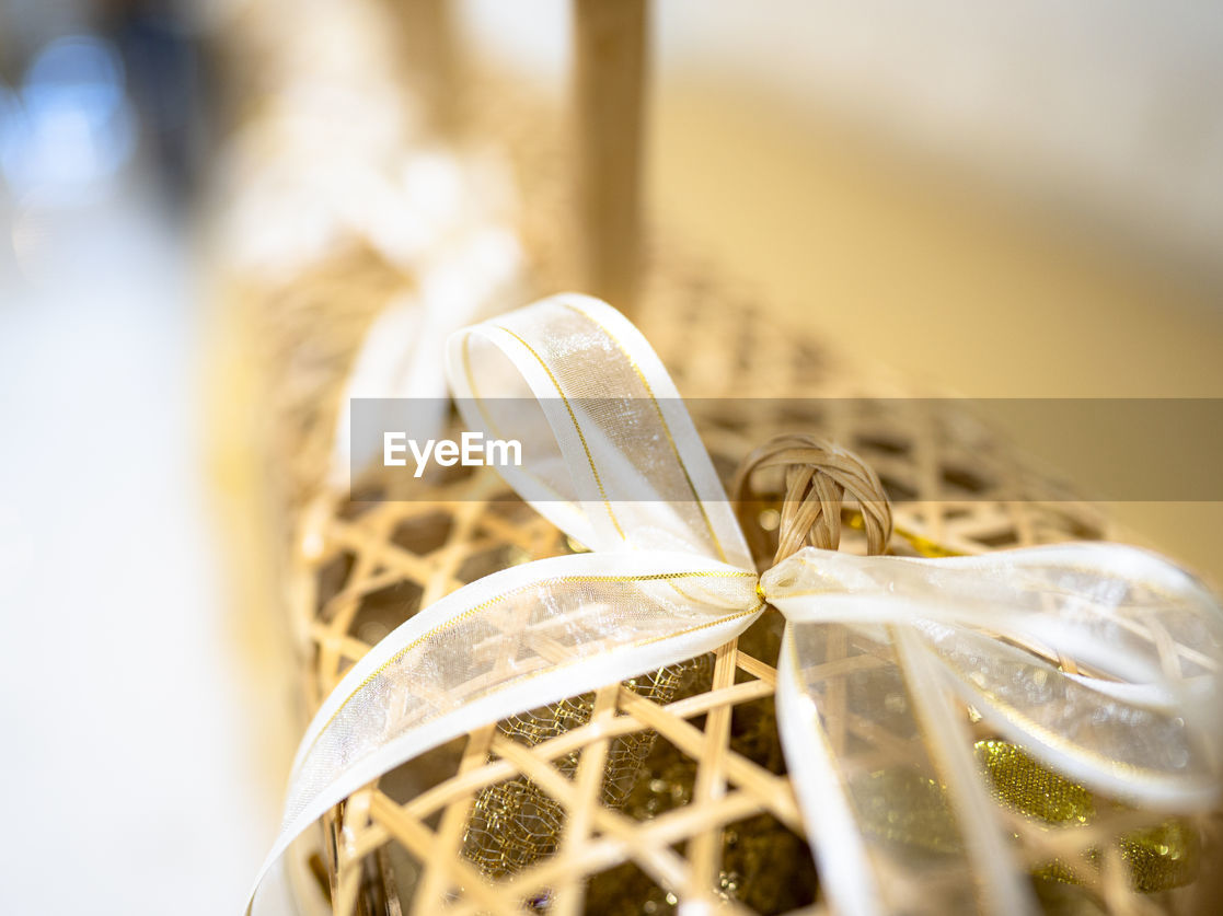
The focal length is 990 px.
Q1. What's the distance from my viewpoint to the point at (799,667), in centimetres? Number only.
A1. 13.3

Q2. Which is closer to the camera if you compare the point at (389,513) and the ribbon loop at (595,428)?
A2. ribbon loop at (595,428)

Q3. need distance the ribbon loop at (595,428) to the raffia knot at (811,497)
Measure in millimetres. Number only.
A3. 34

